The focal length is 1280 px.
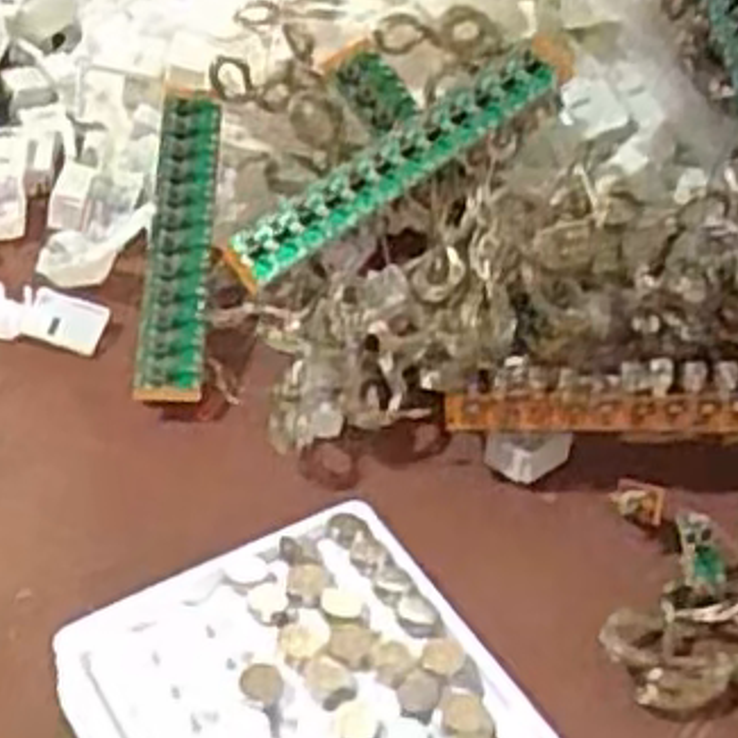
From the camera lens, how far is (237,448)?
41.7 centimetres

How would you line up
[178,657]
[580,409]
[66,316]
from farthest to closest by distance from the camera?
[66,316]
[580,409]
[178,657]

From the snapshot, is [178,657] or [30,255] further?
[30,255]

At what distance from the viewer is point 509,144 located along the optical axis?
435mm

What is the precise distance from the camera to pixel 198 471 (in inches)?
16.26

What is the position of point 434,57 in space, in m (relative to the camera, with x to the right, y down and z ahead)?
(0.025, -0.119, 0.487)

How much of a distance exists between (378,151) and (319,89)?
6.0cm

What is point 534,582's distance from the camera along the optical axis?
15.20 inches

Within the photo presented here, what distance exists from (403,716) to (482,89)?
0.680 ft

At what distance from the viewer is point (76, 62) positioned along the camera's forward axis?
554 mm

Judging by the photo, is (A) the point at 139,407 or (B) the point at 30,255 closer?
(A) the point at 139,407

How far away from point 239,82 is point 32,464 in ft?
0.551

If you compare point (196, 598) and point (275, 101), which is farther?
point (275, 101)

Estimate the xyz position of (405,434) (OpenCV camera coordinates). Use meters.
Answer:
(0.012, 0.022, 0.426)

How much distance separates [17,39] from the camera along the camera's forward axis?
1.914 ft

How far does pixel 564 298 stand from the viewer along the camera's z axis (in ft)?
1.383

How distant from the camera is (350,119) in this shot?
45.7 centimetres

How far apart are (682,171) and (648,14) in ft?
0.206

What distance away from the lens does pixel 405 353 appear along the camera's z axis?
41.7 cm

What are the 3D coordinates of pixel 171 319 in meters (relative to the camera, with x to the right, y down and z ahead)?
(-0.068, -0.017, 0.439)

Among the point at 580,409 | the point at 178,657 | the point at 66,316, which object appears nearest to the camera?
the point at 178,657

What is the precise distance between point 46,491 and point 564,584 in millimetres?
163

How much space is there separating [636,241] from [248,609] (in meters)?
0.197
